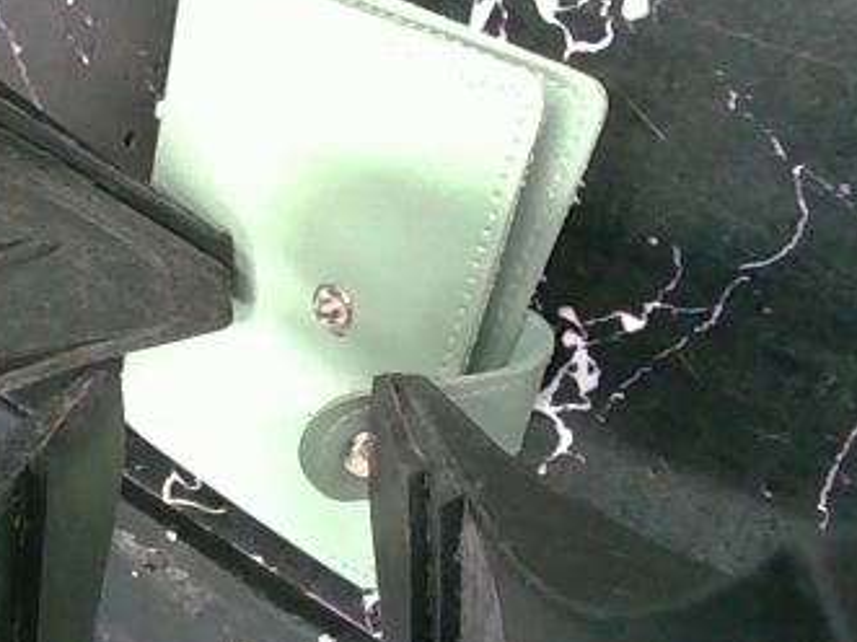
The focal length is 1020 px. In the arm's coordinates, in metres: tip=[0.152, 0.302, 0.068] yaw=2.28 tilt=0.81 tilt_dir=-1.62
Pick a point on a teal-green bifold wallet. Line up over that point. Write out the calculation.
Teal-green bifold wallet: at (387, 156)
Going straight down, the gripper lands at: (371, 316)
Error right in the image ~ 0.003 m
Error up in the image ~ 0.029 m
Image right, in the arm's axes = (cos(yaw), sin(yaw)) = (cos(2.28), sin(2.28)) = (-0.651, 0.759)
Image up, in the arm's axes = (-sin(yaw), cos(yaw)) = (-0.759, -0.651)
Move = error right * image right + error up * image up = 0.003 * (-0.651, 0.759) + 0.029 * (-0.759, -0.651) = (-0.024, -0.017) m
Target = tip + move = (0.152, 0.302) + (-0.024, -0.017) = (0.128, 0.285) m
Length of the move = sqrt((-0.024)**2 + (-0.017)**2) = 0.029 m
Lined up to begin with (within 0.02 m)? 0.029 >= 0.02, so no
